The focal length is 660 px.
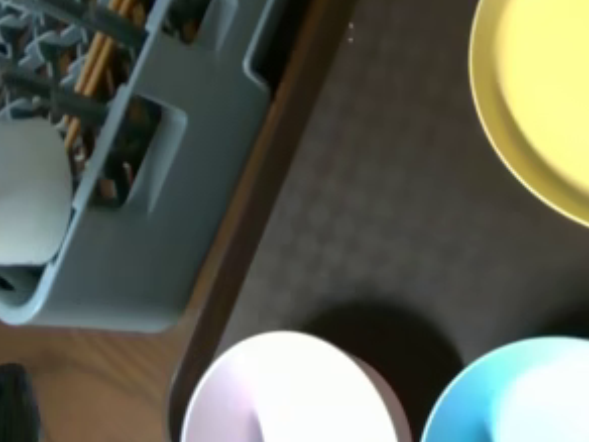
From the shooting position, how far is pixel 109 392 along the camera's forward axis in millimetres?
437

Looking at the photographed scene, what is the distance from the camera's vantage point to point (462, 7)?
34.4cm

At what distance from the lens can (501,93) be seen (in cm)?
32.0

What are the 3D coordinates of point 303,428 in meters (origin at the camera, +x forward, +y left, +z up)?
(0.359, -0.006, -0.111)

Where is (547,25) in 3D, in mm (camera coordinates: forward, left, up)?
(315, -128, 99)

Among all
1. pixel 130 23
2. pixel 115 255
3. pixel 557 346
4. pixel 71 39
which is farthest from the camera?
pixel 71 39

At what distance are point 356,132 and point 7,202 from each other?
181mm

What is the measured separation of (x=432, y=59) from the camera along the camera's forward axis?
349mm

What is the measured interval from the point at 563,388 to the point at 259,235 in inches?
7.35

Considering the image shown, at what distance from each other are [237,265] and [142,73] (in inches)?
5.00

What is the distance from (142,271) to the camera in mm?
378

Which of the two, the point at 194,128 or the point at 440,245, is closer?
the point at 440,245

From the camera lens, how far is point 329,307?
36.2 centimetres

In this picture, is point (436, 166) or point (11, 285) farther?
point (11, 285)

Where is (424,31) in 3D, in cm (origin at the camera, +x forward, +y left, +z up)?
(35.3, -7.3, 10.5)

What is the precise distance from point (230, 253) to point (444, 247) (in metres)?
0.131

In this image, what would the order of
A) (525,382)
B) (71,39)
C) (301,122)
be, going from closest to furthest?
(525,382) → (301,122) → (71,39)

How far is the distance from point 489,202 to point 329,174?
94 mm

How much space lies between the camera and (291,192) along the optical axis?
38.3cm

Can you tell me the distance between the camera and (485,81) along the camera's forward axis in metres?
0.317

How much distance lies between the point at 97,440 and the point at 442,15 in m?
0.338

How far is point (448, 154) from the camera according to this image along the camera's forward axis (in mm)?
337

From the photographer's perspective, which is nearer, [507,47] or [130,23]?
[507,47]
